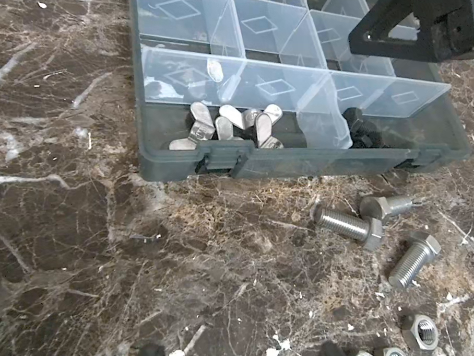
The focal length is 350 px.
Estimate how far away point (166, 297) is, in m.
0.224
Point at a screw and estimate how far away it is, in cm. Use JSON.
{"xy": [425, 248], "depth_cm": 29.3}
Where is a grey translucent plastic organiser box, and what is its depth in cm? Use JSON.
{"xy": [185, 12], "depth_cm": 28.6}
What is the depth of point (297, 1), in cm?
31.7
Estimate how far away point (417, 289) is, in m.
0.297
